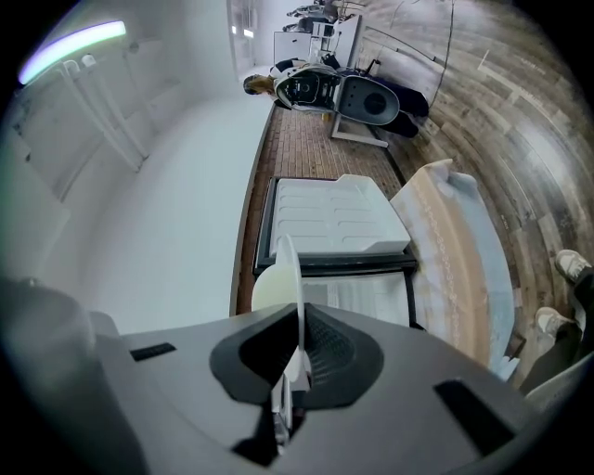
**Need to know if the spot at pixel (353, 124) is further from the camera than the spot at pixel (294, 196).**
Yes.

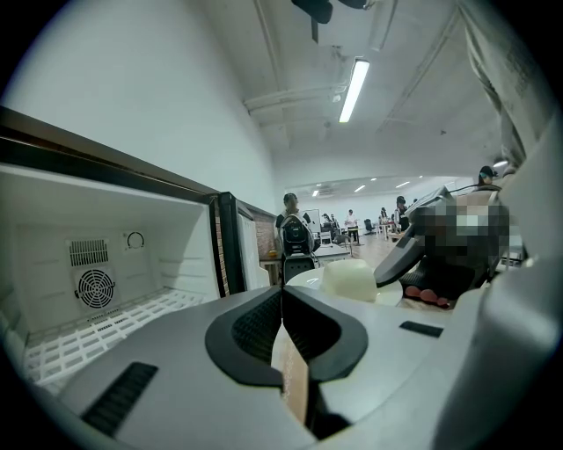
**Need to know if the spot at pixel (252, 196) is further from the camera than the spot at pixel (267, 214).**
No.

